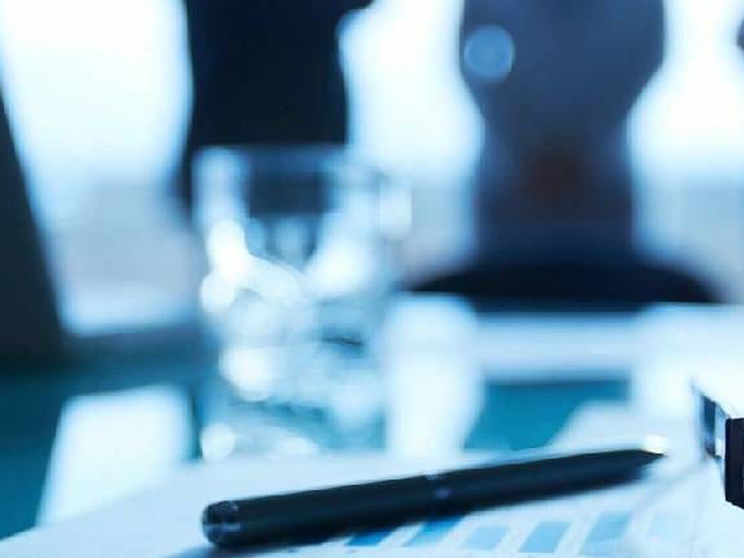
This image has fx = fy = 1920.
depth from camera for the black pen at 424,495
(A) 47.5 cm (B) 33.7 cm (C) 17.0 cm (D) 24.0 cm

A

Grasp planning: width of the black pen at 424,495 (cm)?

1.1 cm

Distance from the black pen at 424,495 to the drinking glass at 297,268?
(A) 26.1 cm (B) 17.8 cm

A

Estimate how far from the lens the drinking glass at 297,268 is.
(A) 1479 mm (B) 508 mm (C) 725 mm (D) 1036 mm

C

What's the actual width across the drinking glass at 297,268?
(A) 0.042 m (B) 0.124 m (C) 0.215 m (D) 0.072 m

D

